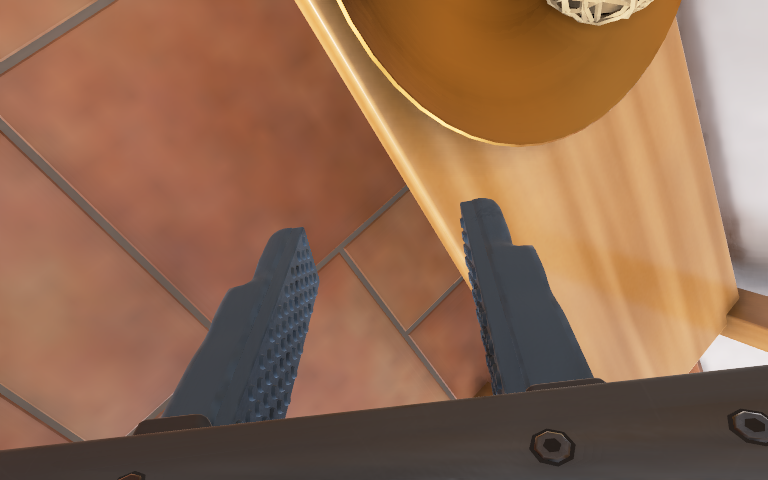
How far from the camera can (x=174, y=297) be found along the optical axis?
18.78 inches

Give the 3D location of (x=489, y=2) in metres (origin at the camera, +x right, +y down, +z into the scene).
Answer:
(0.068, -0.154, 0.333)

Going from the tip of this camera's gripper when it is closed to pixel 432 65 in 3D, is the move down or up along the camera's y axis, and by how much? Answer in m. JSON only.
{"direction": "up", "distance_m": 0.105}

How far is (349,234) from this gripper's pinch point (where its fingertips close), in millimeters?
403

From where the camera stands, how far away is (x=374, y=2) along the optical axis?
0.28m

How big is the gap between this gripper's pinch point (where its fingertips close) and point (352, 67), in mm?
181

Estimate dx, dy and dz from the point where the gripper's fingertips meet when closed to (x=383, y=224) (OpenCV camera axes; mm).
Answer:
(-1, -18, 419)

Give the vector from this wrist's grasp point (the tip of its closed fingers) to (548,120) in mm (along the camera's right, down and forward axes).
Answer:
(108, -80, 187)

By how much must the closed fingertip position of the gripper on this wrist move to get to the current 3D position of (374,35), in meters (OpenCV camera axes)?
(-0.006, -0.107, 0.113)

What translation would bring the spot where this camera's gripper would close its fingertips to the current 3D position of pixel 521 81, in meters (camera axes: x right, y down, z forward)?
(0.091, -0.107, 0.191)

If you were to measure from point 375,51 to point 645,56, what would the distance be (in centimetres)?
21.8

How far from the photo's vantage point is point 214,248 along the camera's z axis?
484mm

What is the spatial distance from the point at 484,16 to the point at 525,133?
82mm

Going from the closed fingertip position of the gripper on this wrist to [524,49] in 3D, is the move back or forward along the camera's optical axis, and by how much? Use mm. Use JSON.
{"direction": "forward", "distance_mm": 195}

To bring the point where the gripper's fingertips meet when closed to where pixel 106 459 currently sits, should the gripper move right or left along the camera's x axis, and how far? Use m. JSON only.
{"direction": "left", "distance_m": 0.037}

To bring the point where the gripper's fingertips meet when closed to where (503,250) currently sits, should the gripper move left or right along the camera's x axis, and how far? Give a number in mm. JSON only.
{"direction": "right", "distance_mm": 26}

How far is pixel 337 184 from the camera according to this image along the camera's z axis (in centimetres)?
53.2

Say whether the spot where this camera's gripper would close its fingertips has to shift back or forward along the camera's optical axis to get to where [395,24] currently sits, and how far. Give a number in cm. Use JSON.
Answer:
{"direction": "forward", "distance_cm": 13.5}

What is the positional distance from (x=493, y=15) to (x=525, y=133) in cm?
8.2

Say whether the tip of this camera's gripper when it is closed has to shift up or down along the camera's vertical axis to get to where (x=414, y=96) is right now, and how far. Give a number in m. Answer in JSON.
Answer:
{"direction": "up", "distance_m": 0.078}
